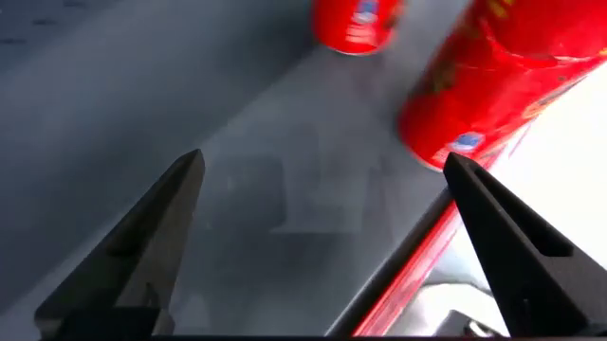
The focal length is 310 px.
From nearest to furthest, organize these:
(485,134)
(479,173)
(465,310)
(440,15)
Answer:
(479,173) < (485,134) < (440,15) < (465,310)

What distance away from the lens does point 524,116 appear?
13.9 centimetres

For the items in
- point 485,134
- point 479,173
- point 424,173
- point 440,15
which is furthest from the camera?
point 440,15

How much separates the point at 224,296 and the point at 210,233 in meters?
0.037

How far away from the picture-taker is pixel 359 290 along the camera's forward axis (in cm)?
16.9

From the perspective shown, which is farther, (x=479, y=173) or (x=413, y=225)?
(x=413, y=225)

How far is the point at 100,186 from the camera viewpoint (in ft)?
0.641

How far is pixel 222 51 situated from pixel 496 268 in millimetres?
222

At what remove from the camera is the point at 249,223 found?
0.609ft

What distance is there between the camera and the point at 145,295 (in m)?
0.077

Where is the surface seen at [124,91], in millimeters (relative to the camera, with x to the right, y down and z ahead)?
(-126, -62, 223)

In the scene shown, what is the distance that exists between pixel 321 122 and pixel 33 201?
0.187 metres

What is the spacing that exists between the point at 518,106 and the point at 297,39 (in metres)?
0.161

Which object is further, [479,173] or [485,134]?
[485,134]

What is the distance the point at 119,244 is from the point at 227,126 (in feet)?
0.465

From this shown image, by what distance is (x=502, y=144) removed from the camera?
16.5 cm

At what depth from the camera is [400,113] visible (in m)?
0.207

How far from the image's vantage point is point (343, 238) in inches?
7.12

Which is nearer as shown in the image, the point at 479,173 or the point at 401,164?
the point at 479,173

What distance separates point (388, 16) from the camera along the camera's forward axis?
194mm

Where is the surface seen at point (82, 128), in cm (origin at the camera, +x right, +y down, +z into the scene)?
(-14.9, -3.3, 21.1)

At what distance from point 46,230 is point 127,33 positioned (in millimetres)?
157

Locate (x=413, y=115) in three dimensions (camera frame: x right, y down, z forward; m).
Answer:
(0.066, -0.037, 0.182)
